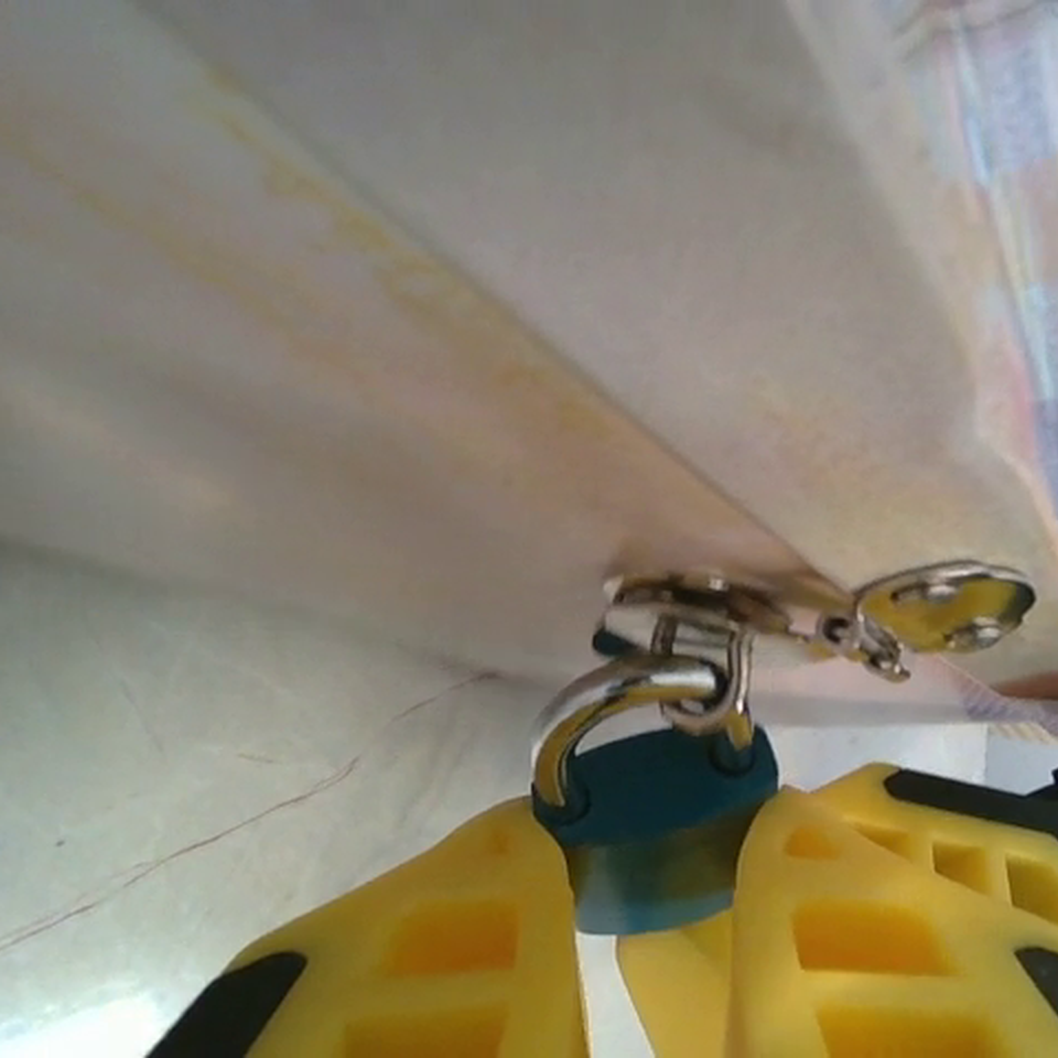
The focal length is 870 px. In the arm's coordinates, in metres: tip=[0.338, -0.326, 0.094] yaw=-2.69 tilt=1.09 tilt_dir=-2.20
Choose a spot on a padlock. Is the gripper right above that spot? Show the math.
Padlock: pixel (668, 801)
Where the gripper would land: (239, 761)
Offset right in the image ~ -0.008 m, after correcting for the viewing angle (in raw pixels, the point is right of the landing spot)
Offset up in the image ~ 0.009 m, after correcting for the viewing angle (in raw pixels, the point is below the landing spot)
Image right, in the arm's axes = (cos(yaw), sin(yaw)) = (cos(-2.69), sin(-2.69)) = (-0.900, -0.436)
Image up, in the arm's axes = (-sin(yaw), cos(yaw)) = (0.436, -0.900)
Move = offset right * image right + offset up * image up = -0.008 * (-0.900, -0.436) + 0.009 * (0.436, -0.900) = (0.011, -0.005) m
New position = tip + move = (0.338, -0.326) + (0.011, -0.005) = (0.349, -0.331) m
Length of the move = sqrt(0.011**2 + (-0.005)**2) = 0.012 m
Lined up (within 0.02 m)? 0.012 < 0.02, so yes
